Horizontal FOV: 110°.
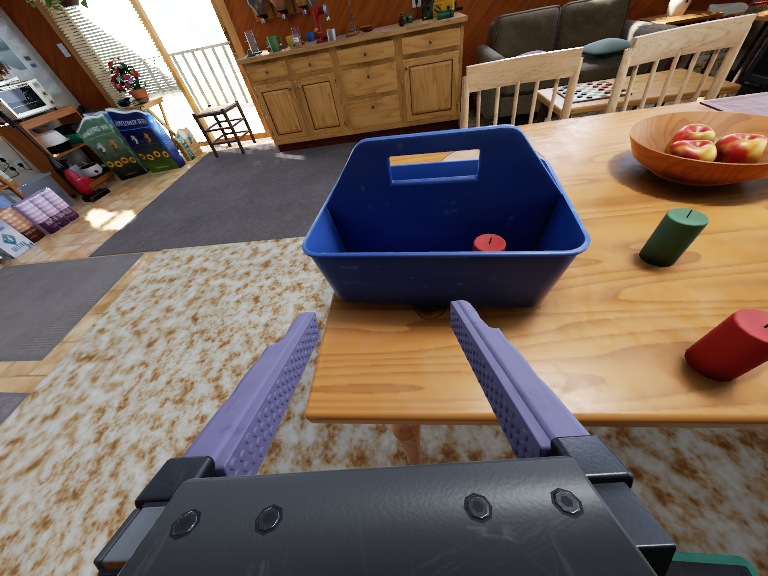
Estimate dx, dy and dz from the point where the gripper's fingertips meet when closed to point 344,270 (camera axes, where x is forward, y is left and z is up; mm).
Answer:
(216, 55, 44)

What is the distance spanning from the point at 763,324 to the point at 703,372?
0.236 ft

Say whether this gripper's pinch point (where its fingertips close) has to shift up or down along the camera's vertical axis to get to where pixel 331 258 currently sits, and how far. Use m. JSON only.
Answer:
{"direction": "up", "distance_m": 0.059}

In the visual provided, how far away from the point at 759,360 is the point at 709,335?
3.7 centimetres

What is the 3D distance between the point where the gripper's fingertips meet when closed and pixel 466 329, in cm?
5.4

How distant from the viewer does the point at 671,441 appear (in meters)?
0.865

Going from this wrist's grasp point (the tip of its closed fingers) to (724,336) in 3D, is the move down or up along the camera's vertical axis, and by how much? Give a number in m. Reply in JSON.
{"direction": "down", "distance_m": 0.030}

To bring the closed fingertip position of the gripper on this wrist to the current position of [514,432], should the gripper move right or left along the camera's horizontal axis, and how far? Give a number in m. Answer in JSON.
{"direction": "right", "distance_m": 0.040}

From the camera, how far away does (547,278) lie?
33.8 cm

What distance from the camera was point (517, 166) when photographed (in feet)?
1.166

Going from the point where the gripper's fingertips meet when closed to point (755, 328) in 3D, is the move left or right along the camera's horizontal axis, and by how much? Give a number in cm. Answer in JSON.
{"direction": "right", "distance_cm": 35.3}

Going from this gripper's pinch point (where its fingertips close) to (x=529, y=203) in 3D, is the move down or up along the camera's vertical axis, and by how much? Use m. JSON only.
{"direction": "up", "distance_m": 0.140}

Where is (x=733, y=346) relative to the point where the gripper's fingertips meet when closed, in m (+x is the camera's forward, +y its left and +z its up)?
(0.101, -0.344, -0.039)

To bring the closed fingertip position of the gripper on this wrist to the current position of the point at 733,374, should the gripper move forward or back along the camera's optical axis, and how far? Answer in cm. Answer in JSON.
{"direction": "forward", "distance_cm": 11.7}

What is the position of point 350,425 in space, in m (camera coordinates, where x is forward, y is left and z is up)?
(1.039, 0.128, -0.524)

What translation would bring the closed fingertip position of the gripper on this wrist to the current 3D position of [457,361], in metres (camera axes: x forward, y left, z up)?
(0.189, -0.096, -0.077)

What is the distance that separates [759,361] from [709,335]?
0.038 metres

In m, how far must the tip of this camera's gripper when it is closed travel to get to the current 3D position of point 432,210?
0.300

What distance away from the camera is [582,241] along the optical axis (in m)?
0.313

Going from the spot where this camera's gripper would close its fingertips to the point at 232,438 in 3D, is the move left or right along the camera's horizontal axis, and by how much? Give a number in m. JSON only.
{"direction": "left", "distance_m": 0.044}
